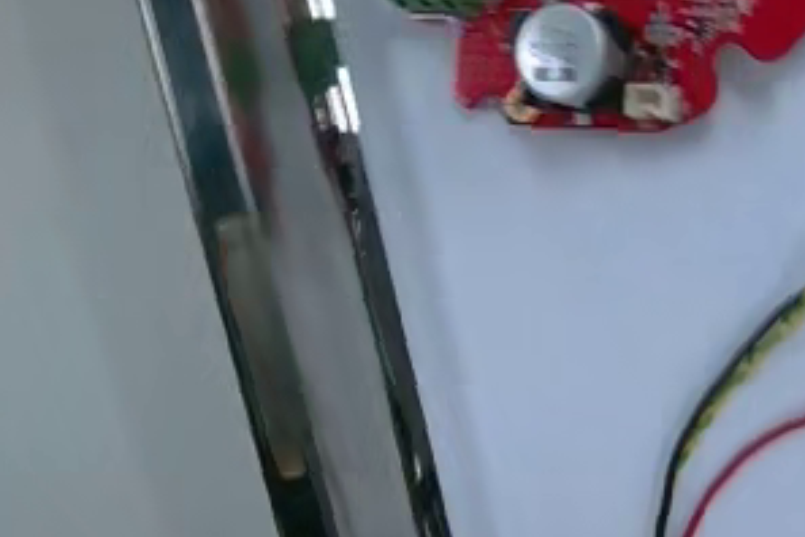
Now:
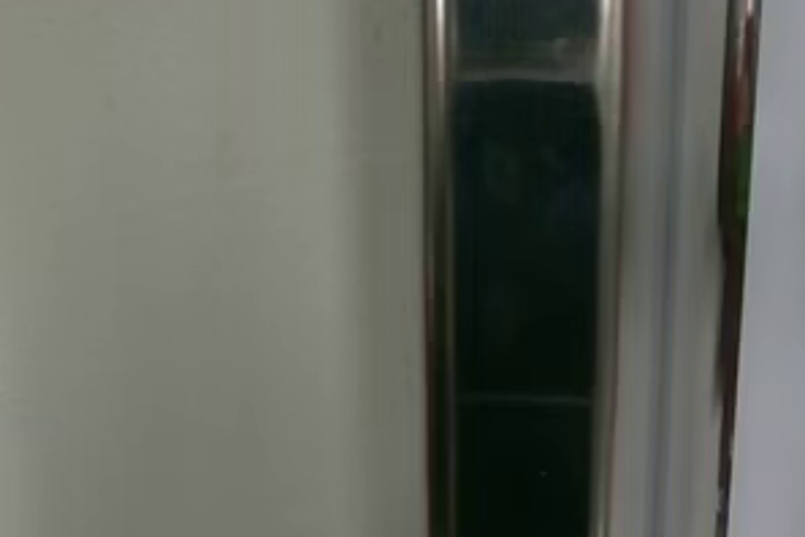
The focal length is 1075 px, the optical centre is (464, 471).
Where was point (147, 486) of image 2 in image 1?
[133, 228]
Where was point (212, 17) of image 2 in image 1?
[116, 14]
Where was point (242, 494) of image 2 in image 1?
[172, 221]
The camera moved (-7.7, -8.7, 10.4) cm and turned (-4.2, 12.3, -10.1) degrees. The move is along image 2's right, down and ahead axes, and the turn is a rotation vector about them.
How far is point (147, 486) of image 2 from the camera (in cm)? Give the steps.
Match in image 1: (133, 228)
Lens distortion: small
Without the rotation = (133, 228) rotated by (4.2, -12.3, 10.1) degrees = (-89, 34)
Shift in y = 34 - 486 = -452 px
Pixels from centre = 34 - 471 = -437 px
Depth = (focal length · move down - pixels from centre · move ahead) / shift = (1075 · (-8.7) - (-437) · 10.4) / (-452) = (-9352.5 - (-4544.8)) / (-452) = -4807.7 / (-452) = 10.6 cm
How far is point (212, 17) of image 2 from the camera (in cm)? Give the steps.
Match in image 1: (116, 14)
Lens distortion: small
Without the rotation = (116, 14) rotated by (4.2, -12.3, 10.1) degrees = (-72, -215)
Shift in x = -72 - 212 = -284 px
Pixels from centre = -72 - 464 = -536 px
Depth = (focal length · move right - pixels from centre · move ahead) / shift = (1075 · (-7.7) - (-536) · 10.4) / (-284) = (-8277.5 - (-5574.4)) / (-284) = -2703.1 / (-284) = 9.5 cm
